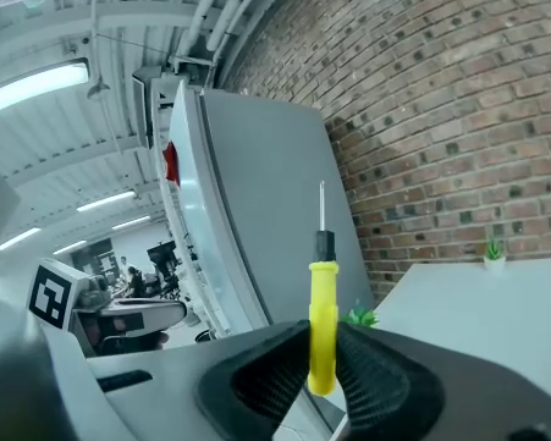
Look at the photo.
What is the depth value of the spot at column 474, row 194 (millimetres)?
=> The camera is 361 mm from the spot at column 474, row 194.
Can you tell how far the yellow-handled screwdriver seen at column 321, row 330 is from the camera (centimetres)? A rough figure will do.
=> 10 cm, roughly.
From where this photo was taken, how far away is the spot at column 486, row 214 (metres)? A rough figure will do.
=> Roughly 0.33 m.
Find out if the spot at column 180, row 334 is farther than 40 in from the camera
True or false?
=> true
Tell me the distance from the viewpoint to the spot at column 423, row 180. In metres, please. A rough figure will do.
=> Depth: 0.50 m.
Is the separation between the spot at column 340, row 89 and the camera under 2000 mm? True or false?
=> true
